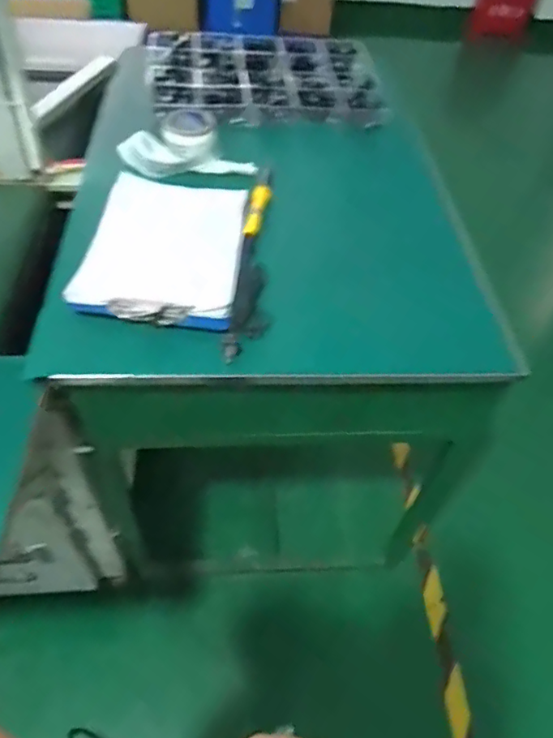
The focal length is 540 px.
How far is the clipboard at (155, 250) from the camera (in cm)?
81.6
